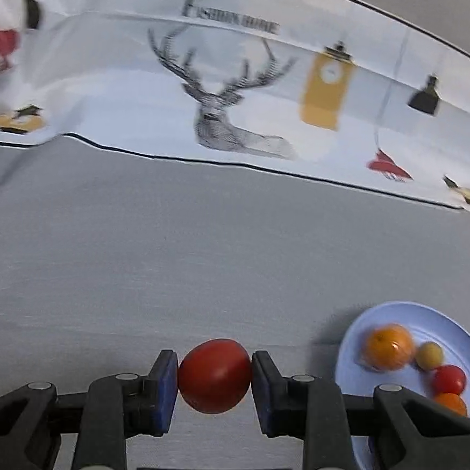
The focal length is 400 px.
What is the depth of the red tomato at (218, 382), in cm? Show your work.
True span ≈ 2.7 cm
Endpoints: (198, 345), (232, 407)
Apparent span = sqrt((232 - 198)^2 + (407 - 345)^2) = 71 px
Depth = focal length * true span / apparent span = 400 * 2.7 / 71 = 15.2 cm
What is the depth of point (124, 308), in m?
0.281
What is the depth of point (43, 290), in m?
0.268
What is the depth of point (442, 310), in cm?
37.5
